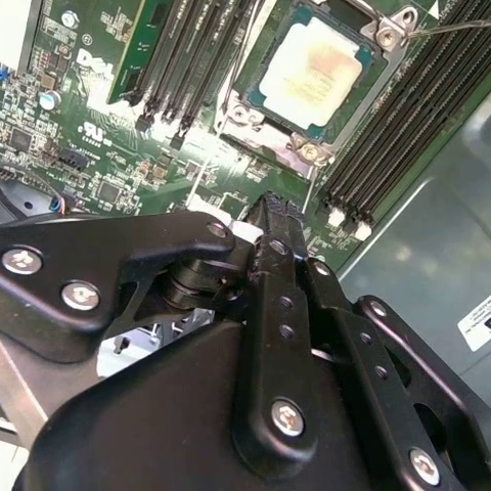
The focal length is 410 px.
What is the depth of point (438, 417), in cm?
9.6
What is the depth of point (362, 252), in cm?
27.1
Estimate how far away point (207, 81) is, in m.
0.218
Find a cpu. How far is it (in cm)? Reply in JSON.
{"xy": [314, 65], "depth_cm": 20.6}
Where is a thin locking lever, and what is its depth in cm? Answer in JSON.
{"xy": [489, 21], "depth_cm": 19.5}
